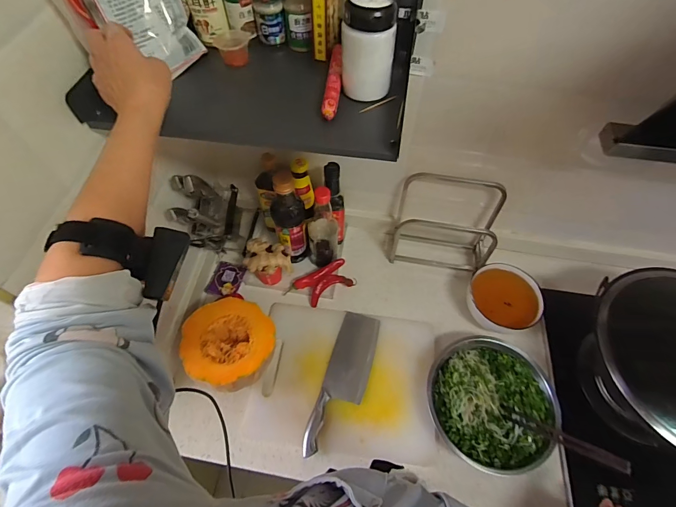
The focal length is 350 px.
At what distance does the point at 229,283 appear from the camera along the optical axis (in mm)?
857

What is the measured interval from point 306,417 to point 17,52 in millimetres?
692

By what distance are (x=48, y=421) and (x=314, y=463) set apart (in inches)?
21.79

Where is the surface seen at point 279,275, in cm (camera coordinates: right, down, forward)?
(-13.9, 5.3, 83.8)

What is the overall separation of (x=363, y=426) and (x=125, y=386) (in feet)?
1.823

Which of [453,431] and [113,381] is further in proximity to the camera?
[453,431]

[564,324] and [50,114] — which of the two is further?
[564,324]

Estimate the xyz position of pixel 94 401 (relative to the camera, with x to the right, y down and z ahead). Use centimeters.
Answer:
(-15.7, 9.6, 22.9)

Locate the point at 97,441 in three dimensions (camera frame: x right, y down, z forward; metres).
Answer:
(-0.143, 0.112, 0.211)

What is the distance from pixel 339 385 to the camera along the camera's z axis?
0.725 metres

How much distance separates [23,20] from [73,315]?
1.115ft

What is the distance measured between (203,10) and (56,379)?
502 mm

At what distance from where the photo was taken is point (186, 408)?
0.751 metres

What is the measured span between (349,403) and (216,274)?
0.439 m

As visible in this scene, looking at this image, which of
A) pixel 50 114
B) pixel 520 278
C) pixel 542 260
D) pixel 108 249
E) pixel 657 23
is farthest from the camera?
pixel 542 260

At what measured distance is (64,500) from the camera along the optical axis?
0.180 meters

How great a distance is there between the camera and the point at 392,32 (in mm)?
417

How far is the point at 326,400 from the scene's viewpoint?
700 mm

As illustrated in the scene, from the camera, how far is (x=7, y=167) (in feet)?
1.243

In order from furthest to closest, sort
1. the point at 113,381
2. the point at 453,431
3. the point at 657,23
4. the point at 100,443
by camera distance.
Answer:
1. the point at 453,431
2. the point at 657,23
3. the point at 113,381
4. the point at 100,443

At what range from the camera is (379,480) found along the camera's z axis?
0.340m

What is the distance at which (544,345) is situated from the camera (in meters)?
0.816
